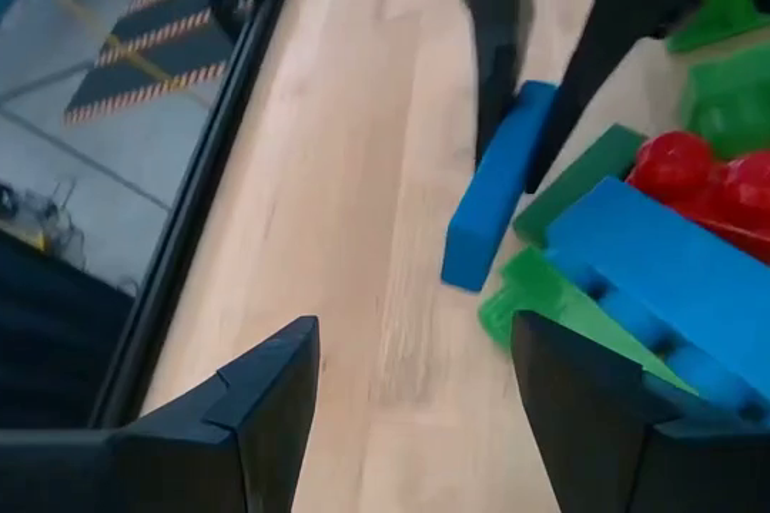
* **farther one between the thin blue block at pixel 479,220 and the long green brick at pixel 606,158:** long green brick
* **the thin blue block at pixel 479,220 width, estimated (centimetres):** 1.6
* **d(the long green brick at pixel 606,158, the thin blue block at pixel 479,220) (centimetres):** 12.2
